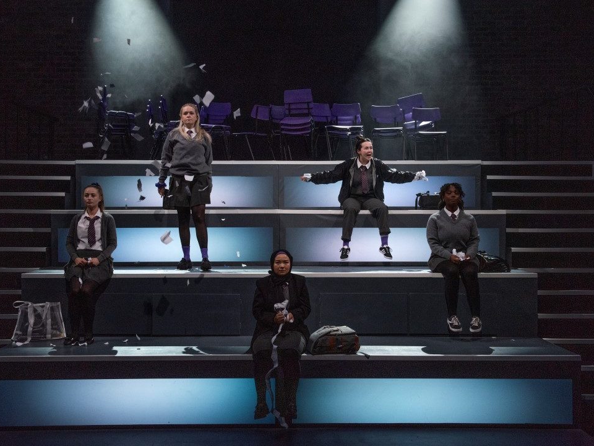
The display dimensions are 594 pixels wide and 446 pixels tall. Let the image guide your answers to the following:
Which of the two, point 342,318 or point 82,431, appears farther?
point 342,318

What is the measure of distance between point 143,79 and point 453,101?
171 inches

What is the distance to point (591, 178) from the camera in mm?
5983

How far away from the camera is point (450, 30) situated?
29.5 feet

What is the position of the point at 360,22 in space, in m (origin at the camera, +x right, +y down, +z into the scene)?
(0.90, -2.84, 9.09)

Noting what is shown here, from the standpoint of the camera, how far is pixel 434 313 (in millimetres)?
4652

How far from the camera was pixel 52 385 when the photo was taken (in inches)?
152

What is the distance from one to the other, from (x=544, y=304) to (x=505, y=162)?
163 centimetres

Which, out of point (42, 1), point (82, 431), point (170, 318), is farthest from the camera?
point (42, 1)

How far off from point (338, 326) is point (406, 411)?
67 centimetres

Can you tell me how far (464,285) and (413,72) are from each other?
515 centimetres

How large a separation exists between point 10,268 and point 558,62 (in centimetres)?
743

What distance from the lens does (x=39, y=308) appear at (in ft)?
14.1

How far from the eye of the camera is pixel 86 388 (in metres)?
3.88

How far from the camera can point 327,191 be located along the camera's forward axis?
598cm

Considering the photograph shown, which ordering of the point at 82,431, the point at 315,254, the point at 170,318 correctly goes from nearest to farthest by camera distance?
the point at 82,431 < the point at 170,318 < the point at 315,254

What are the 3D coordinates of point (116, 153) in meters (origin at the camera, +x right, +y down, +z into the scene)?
(-2.47, -0.95, 8.66)

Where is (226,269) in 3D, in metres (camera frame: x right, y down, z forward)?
(-0.56, 0.36, 5.02)

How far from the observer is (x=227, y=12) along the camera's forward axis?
29.6ft

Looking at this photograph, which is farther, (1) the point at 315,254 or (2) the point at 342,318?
(1) the point at 315,254

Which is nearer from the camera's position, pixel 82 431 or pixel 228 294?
pixel 82 431

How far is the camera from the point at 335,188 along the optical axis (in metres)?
6.00

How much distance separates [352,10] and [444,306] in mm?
5738
